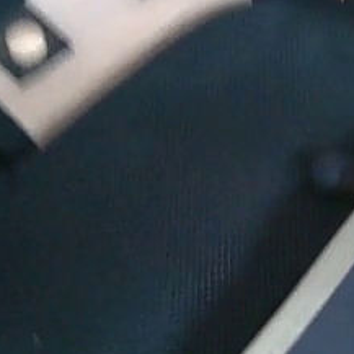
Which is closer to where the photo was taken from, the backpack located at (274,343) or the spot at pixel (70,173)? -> the backpack located at (274,343)
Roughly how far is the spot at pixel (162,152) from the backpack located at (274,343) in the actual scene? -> 2.8 inches
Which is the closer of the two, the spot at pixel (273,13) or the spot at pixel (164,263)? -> the spot at pixel (164,263)
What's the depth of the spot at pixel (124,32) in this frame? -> 9.7 inches
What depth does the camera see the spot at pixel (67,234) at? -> 7.9 inches
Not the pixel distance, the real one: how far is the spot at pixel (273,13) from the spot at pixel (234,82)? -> 1.7 inches
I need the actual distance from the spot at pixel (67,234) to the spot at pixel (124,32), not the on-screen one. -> 3.4 inches
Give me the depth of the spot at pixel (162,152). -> 8.2 inches
